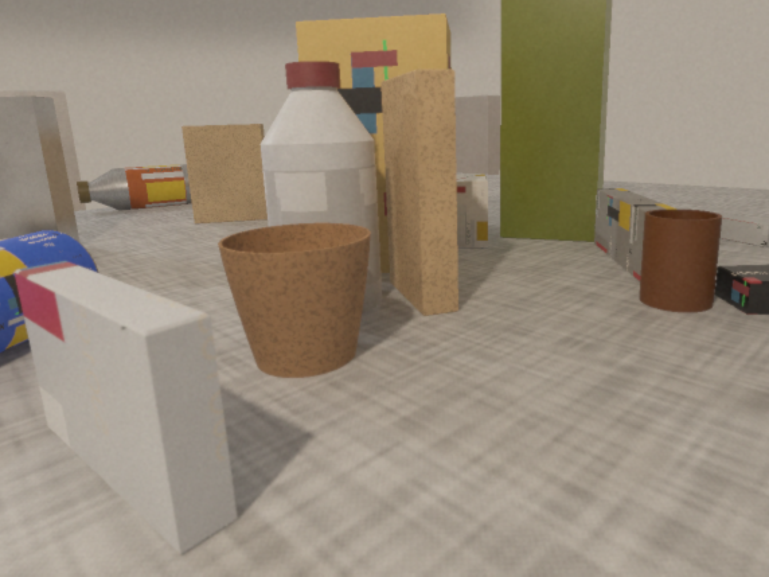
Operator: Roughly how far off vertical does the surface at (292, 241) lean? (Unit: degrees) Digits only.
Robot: 7
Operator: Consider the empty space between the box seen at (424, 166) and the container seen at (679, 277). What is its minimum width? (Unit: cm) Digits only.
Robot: 10.8
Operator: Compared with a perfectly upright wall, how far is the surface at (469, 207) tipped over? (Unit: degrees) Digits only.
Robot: 0
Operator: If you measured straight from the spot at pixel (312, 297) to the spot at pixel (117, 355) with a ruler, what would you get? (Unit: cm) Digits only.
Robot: 8.8
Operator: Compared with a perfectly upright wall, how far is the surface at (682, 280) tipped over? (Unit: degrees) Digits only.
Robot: 0
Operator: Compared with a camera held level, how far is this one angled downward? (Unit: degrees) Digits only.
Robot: 17
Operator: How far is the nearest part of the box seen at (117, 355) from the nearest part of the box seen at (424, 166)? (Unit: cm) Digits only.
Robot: 15.4
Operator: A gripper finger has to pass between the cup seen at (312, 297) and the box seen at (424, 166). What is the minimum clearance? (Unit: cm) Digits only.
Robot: 4.0
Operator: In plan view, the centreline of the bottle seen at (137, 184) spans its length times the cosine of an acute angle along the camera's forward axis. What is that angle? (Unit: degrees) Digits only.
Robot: 64
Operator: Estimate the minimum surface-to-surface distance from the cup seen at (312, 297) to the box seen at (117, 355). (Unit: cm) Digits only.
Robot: 4.9
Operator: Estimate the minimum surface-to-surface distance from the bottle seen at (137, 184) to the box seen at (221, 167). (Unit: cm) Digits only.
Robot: 13.2
